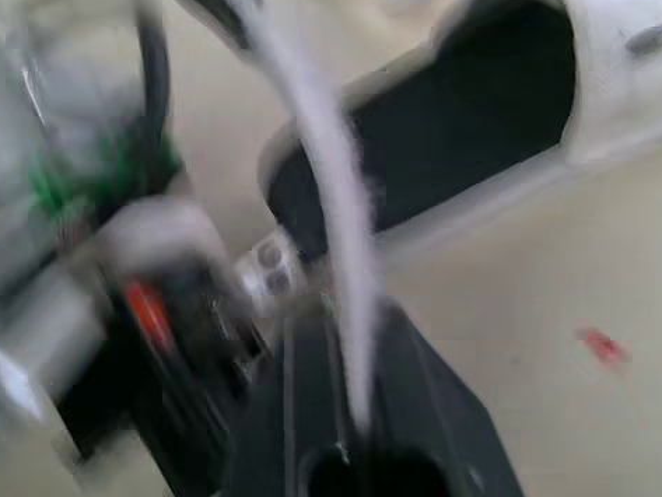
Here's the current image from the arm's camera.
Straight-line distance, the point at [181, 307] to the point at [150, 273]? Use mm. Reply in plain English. The vector from the point at [181, 307] to the point at [150, 273] has a length of 13 millimeters.
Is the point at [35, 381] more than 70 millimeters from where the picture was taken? Yep
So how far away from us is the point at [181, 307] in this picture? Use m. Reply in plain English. In camera coordinates, the point at [181, 307] has a depth of 0.136 meters.
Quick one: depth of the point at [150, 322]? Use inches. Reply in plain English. Along the camera's viewing axis, the point at [150, 322] is 5.2 inches out.
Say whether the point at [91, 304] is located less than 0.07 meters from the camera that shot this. Nope
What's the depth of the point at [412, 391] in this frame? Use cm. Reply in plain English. The distance between the lens and the point at [412, 391] is 6.7 centimeters.
